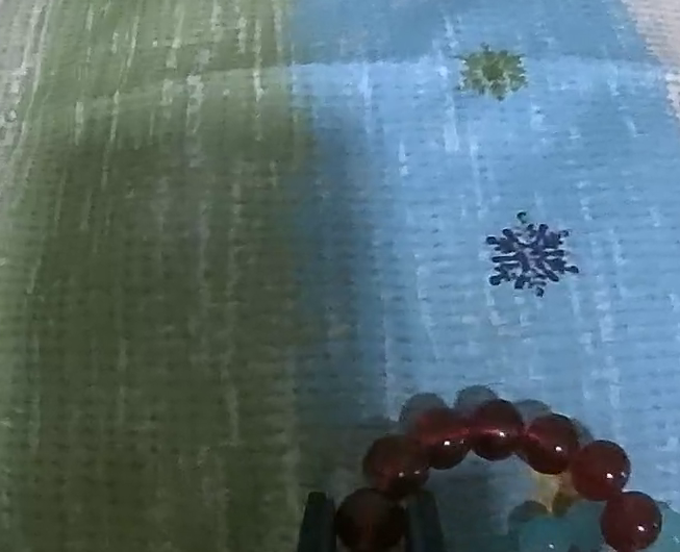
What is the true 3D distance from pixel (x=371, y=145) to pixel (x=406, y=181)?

approx 1.5 cm

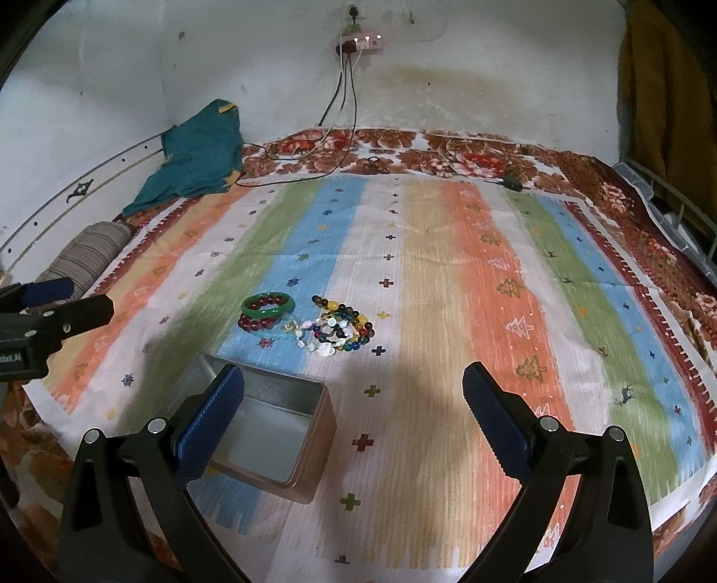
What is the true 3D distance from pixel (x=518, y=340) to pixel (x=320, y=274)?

approx 30.2 cm

